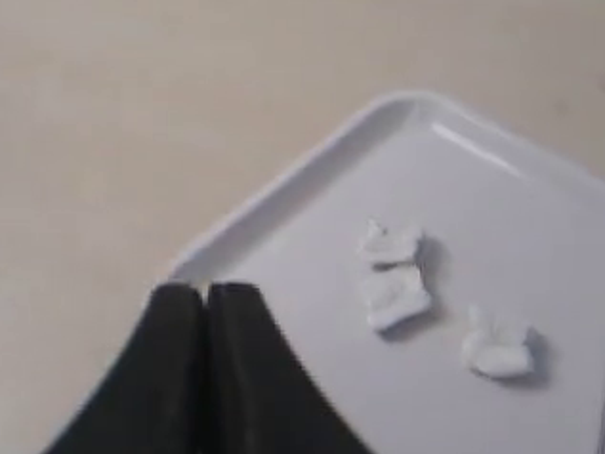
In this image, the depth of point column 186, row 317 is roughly 10.6 cm.
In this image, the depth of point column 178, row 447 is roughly 8.2 cm.
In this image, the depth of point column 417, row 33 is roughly 53.0 cm.
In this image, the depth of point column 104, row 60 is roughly 55.0 cm.
